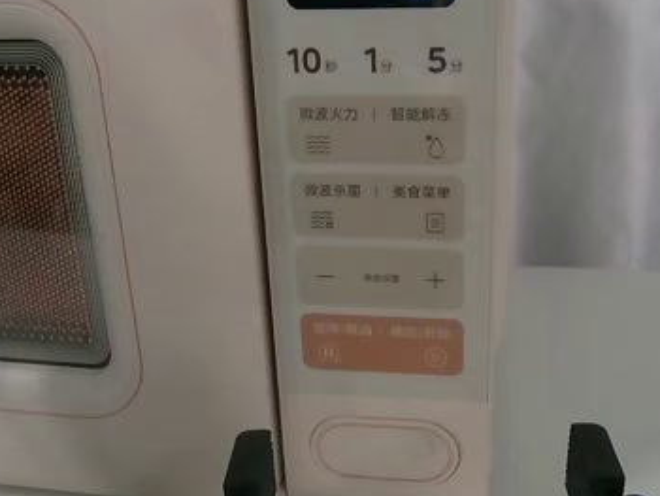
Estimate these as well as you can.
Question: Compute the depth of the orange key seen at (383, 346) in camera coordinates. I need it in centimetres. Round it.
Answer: 27 cm

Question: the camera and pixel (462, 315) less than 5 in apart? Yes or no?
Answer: no

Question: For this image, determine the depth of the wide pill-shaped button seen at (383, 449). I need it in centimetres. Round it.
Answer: 29 cm

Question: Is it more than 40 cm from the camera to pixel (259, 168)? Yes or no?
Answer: no

